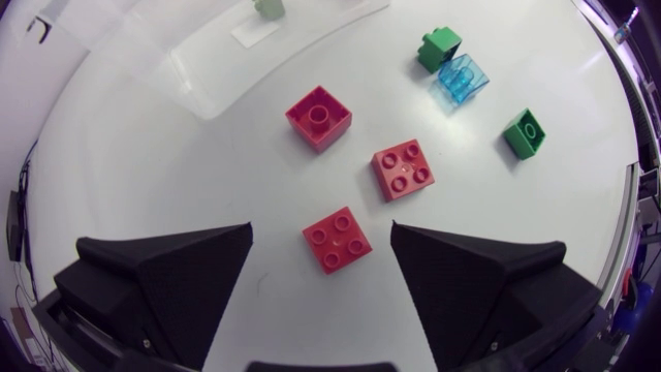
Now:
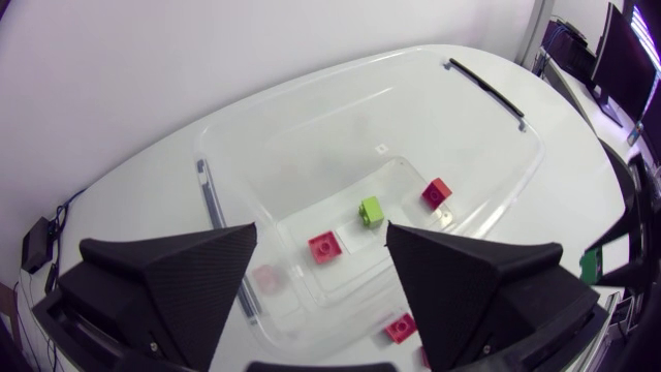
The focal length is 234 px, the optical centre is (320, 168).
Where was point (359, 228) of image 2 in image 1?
[259, 23]
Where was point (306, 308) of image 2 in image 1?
[192, 127]
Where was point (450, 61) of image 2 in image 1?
out of view
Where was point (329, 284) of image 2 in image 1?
[220, 89]
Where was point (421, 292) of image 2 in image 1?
on the gripper
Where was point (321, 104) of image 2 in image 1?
out of view
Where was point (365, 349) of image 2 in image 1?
[273, 174]
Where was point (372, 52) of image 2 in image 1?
out of view
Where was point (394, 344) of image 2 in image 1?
[321, 161]
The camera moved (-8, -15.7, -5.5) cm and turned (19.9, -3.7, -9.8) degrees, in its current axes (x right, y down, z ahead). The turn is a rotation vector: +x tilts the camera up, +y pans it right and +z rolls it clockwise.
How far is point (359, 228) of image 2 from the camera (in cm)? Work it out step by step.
In image 1: (259, 23)
Lens distortion: too large to triangulate
Estimated depth ≈ 30.0 cm
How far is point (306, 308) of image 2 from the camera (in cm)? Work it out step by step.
In image 1: (192, 127)
Lens distortion: too large to triangulate
Estimated depth ≈ 24.7 cm
